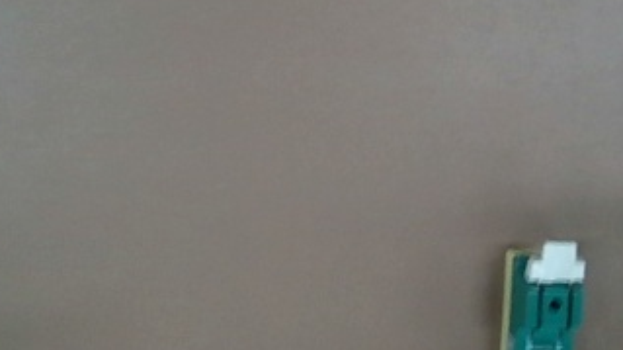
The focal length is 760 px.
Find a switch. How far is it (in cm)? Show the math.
Location: (543, 329)
Edges: (501, 328), (577, 333)
Size in the image = √((577 - 501)² + (333 - 328)²) = 76 px
Physical size ≈ 5.3 cm
Depth = focal length · physical size / size in the image = 760 · 5.3 / 76 = 53.0 cm
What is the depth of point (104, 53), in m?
0.53
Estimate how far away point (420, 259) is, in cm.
56.4
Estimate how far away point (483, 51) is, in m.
0.57
